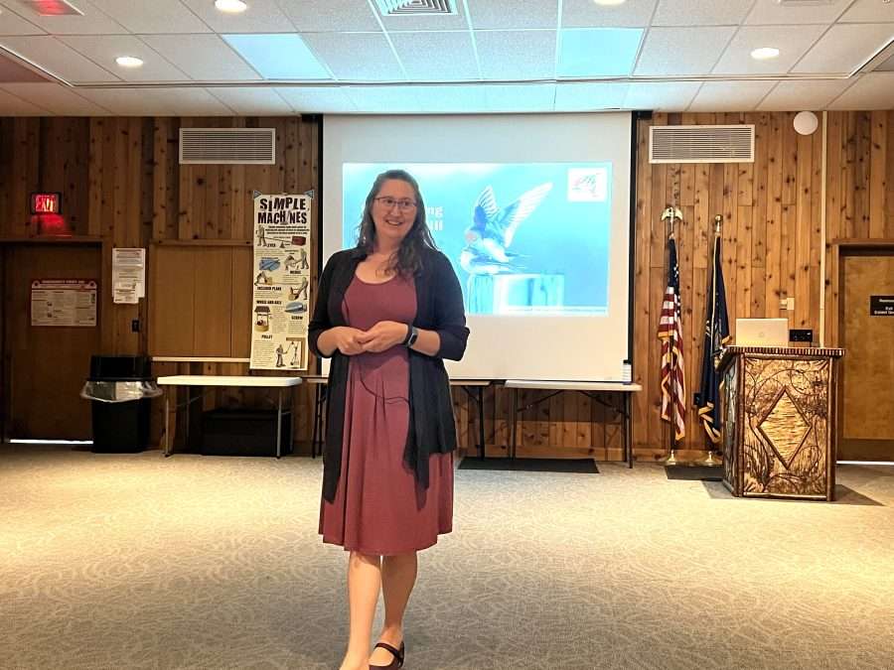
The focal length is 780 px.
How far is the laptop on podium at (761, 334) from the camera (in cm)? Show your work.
Endpoints: (735, 332), (789, 332)
True size ≈ 35.4 cm
Apparent size = 789 - 735 = 54 px
Depth = focal length · true size / apparent size = 780 · 35.4 / 54 = 511.3 cm
